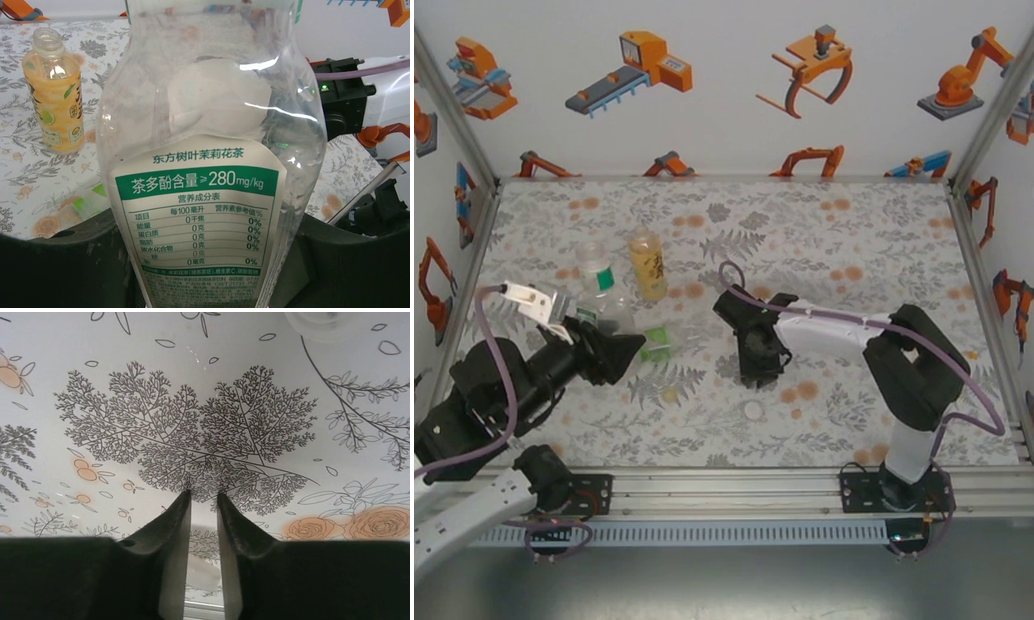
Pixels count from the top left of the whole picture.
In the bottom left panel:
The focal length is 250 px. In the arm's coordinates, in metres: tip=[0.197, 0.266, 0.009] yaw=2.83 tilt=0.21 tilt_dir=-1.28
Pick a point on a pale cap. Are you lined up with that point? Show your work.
Pale cap: at (321, 321)
Spot straight below the gripper: (203, 496)
Error right in the picture: about 0.042 m
Error up in the picture: about 0.092 m
Picture right, in the arm's axes = (cos(yaw), sin(yaw)) = (cos(2.83), sin(2.83)) = (-0.952, 0.307)
Picture up, in the arm's axes = (-sin(yaw), cos(yaw)) = (-0.307, -0.952)
Move = error right * picture right + error up * picture up = 0.042 * (-0.952, 0.307) + 0.092 * (-0.307, -0.952) = (-0.068, -0.075) m
Goal = tip + move = (0.197, 0.266) + (-0.068, -0.075) = (0.129, 0.191) m
Length of the move = sqrt((-0.068)^2 + (-0.075)^2) = 0.101 m
Lined up (within 0.02 m)? 0.101 >= 0.02, so no
